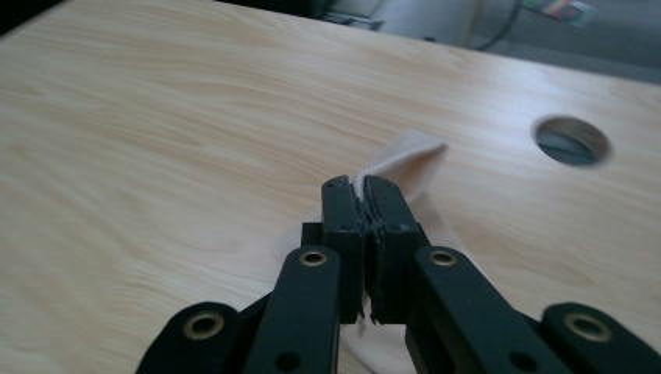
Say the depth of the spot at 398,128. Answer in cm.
Close to 25.0 centimeters.
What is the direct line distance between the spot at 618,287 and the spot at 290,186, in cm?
Around 19.0 centimeters, point to point.
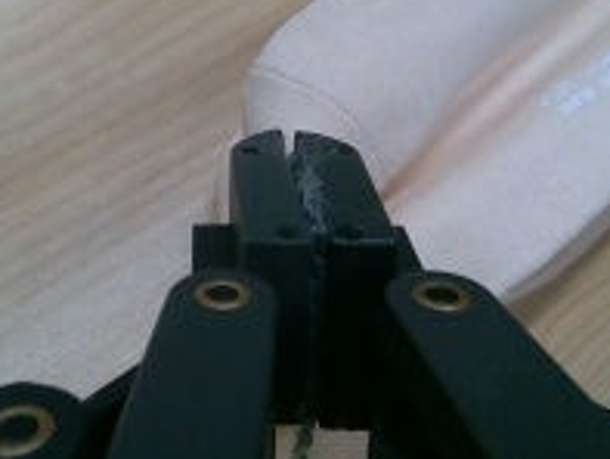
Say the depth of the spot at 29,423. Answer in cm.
Close to 5.9 centimeters.
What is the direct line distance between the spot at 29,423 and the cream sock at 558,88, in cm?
Around 13.4 centimeters, point to point.
